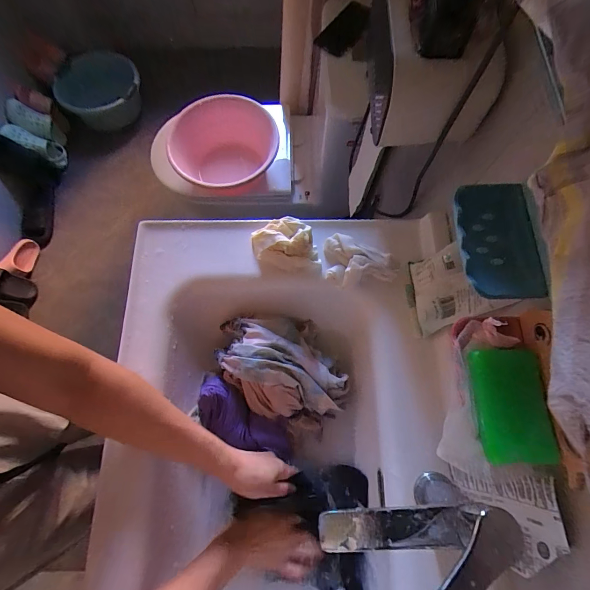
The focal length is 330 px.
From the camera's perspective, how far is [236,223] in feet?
1.812

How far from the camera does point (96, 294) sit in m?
1.428

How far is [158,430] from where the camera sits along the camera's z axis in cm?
39.8

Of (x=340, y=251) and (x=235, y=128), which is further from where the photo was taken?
(x=235, y=128)

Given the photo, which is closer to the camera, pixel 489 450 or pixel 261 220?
pixel 489 450

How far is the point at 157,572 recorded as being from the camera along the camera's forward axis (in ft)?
1.440

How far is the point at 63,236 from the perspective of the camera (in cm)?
150.4

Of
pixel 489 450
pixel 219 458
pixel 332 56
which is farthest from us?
pixel 332 56

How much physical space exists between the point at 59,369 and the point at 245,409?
276mm

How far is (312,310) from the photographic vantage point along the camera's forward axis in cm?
56.8

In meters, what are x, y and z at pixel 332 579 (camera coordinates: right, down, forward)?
(0.054, 0.409, 0.476)

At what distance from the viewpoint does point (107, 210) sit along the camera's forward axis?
163.0 centimetres

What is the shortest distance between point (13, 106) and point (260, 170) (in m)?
1.380

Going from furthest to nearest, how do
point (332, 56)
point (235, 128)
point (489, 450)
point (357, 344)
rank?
point (235, 128), point (332, 56), point (357, 344), point (489, 450)

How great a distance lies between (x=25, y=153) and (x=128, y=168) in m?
0.417

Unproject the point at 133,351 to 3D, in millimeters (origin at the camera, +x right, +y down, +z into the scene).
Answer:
(-237, 82, 483)

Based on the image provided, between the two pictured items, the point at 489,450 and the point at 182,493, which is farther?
the point at 182,493

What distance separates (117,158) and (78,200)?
29.2 centimetres

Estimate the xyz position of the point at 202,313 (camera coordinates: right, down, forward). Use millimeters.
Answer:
(-152, 31, 544)

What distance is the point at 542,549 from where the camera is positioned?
0.995 ft

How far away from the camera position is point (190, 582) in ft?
1.294

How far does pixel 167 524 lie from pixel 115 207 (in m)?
1.567

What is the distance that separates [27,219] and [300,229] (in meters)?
1.499
